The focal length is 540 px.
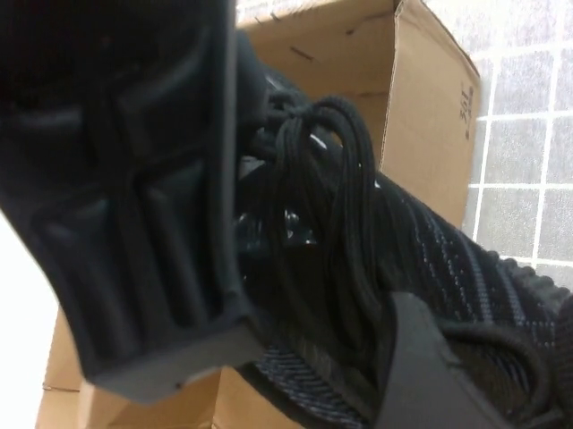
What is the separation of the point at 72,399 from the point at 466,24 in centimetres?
49.7

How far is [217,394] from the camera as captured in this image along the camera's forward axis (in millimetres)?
485

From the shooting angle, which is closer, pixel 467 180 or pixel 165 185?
pixel 165 185

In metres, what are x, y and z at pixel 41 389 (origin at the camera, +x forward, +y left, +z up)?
(0.576, 0.254, -0.171)

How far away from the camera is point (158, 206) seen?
0.082 m

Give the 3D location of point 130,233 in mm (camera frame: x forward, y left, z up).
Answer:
(83, 23, -1)

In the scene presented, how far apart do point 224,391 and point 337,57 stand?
0.974 ft

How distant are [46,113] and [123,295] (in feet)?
0.094

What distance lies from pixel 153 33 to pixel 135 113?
0.039 ft

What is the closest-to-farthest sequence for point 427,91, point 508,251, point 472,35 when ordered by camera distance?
point 427,91 → point 508,251 → point 472,35

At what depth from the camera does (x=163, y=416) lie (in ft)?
1.455

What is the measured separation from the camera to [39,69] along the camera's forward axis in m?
0.073

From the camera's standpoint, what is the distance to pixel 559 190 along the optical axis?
345 millimetres

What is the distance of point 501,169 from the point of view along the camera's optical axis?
37.1 centimetres

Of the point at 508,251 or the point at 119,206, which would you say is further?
the point at 508,251

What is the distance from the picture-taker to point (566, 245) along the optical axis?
13.27 inches

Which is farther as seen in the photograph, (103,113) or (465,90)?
(465,90)

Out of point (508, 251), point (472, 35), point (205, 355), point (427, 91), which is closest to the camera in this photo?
point (205, 355)

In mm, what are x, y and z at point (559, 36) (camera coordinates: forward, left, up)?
(363, -183, 127)

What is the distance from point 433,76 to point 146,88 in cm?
28.3

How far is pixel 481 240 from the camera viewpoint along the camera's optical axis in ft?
1.218

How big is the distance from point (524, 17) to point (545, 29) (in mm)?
19

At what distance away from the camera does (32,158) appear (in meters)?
0.081
